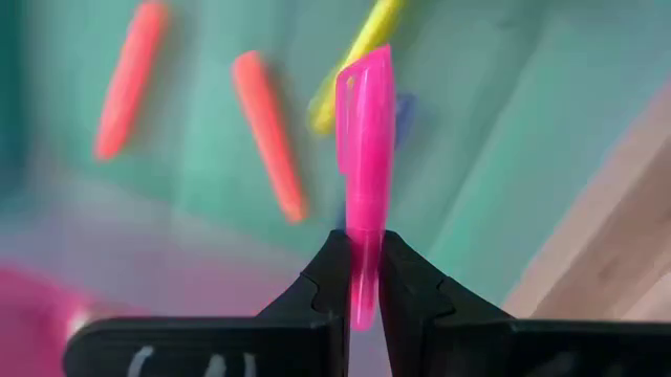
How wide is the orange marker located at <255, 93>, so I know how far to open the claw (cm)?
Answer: 1.5 cm
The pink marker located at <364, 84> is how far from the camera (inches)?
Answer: 3.3 in, roughly.
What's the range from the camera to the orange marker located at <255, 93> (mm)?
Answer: Looks like 161 mm.
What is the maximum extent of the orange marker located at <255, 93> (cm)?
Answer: Around 8.8 cm, longest side.
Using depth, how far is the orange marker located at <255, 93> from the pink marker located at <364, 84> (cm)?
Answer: Roughly 9.3 cm.
